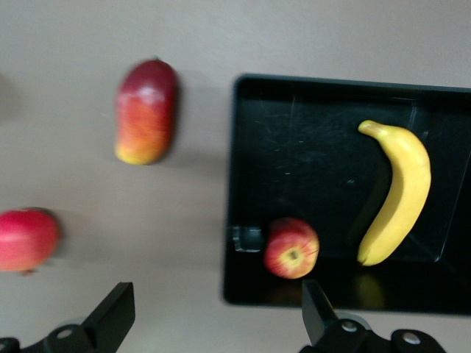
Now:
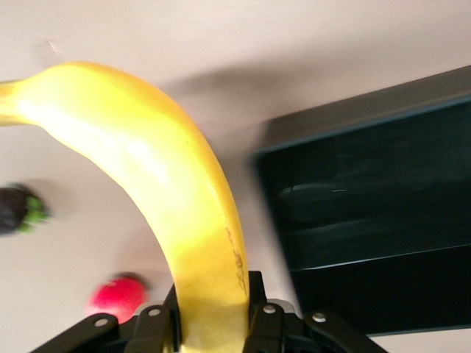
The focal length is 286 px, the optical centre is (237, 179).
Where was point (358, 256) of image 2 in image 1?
hidden
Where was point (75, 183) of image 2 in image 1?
[32, 87]
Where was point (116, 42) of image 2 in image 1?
out of view
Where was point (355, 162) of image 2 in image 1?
[306, 151]
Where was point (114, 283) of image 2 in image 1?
[25, 211]
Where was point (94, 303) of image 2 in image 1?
out of view
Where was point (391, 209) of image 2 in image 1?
[324, 206]
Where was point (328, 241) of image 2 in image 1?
[263, 225]
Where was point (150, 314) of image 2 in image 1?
on the gripper
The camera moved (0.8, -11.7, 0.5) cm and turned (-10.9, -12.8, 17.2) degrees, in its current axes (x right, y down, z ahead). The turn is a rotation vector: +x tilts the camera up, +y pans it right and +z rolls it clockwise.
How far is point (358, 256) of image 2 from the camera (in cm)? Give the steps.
Match in image 1: hidden, so can't triangulate
Depth ≈ 37.7 cm
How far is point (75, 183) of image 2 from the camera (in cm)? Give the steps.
Match in image 1: (32, 87)
Lens distortion: small
With the camera's turn undone = (32, 87) rotated by (10.9, 12.8, -17.2) degrees = (84, 93)
Shift in y = 93 - 183 = -90 px
Pixels from centre = 93 - 179 = -86 px
Depth = (focal length × move down - pixels from centre × move ahead) / shift = (286 × (-11.7) - (-86) × 0.5) / (-90) = (-3346.2 - (-43)) / (-90) = -3303.2 / (-90) = 36.7 cm
